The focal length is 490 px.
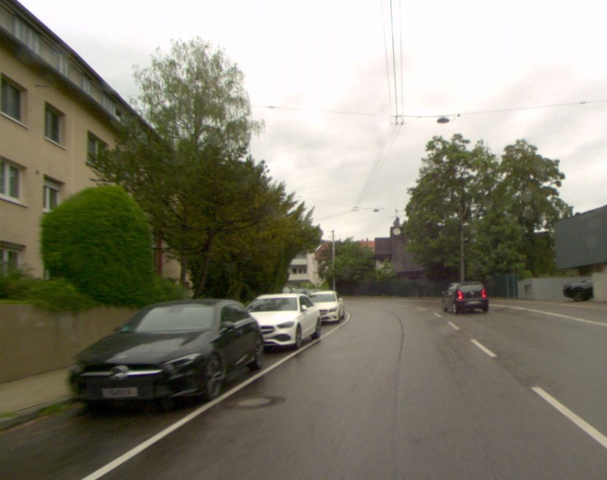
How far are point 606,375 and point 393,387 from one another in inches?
141

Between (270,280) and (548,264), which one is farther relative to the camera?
(548,264)

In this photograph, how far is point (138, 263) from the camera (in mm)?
12631

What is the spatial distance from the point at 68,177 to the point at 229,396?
16724 millimetres

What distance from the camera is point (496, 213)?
3828 cm

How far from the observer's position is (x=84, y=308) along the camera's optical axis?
35.8 ft

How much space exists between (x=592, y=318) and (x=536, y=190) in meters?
25.6

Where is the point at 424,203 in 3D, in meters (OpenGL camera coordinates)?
(11.17, 3.29, -43.26)

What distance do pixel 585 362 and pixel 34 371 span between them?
32.4ft

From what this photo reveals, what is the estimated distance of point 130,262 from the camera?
12104 mm

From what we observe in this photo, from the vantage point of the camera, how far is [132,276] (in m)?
12.3

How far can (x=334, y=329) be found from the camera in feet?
63.6

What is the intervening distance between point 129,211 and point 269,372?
16.4 feet

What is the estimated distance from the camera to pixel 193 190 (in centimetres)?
1423

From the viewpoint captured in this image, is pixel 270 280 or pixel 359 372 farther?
pixel 270 280

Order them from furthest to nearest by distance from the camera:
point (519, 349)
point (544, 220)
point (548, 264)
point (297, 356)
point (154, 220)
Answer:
point (544, 220), point (548, 264), point (154, 220), point (297, 356), point (519, 349)

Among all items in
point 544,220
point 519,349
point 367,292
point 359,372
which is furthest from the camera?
point 367,292

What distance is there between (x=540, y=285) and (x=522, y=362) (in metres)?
23.3

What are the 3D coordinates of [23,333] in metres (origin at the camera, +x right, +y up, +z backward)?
(-4.54, -1.63, -9.44)

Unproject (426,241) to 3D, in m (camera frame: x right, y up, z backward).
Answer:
(12.26, -0.06, -46.78)

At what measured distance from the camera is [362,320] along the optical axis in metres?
23.0

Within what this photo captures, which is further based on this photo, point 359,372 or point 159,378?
point 359,372

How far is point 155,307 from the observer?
13.8m
